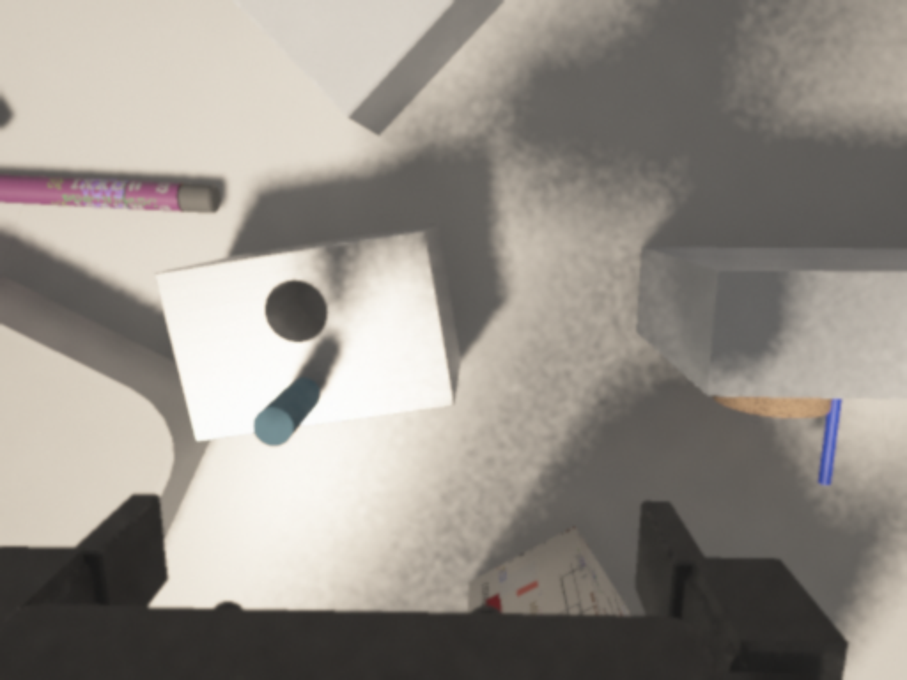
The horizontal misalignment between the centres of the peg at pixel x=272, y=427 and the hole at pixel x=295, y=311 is 3 cm.
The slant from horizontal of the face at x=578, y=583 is 90 degrees.
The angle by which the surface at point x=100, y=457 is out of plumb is 90 degrees.
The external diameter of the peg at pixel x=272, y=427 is 1 cm.
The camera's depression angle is 78 degrees.
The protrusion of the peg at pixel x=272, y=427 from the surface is 3 cm.
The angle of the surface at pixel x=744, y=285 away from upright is 90 degrees.
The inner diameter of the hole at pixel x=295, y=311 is 2 cm.
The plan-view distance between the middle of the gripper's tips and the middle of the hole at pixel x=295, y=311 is 6 cm.
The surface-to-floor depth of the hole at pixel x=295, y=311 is 4 cm.
